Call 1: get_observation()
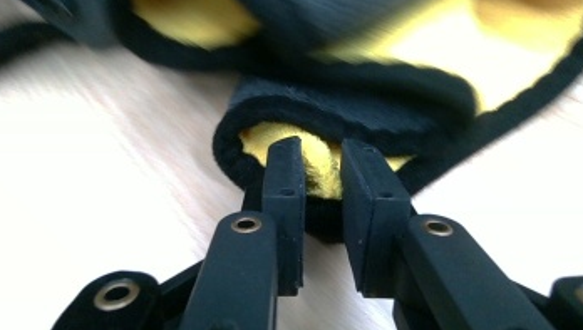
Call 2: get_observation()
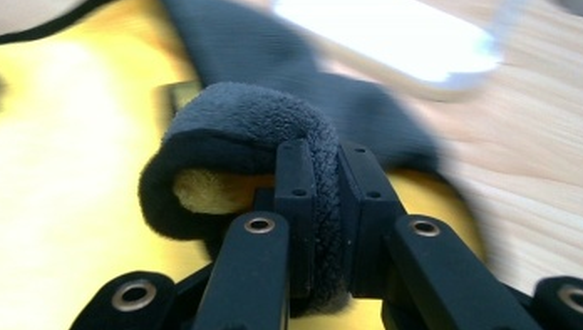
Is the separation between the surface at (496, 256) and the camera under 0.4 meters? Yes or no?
Yes
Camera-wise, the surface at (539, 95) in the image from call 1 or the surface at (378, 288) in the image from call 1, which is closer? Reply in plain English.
The surface at (378, 288) in the image from call 1, I think.
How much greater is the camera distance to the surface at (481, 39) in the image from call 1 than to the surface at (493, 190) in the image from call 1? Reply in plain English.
My estimate is 0.020 meters.
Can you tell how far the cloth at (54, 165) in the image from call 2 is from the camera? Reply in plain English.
Looks like 0.184 meters.
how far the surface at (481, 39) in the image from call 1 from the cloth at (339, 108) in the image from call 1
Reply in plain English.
Around 0.071 meters, point to point.
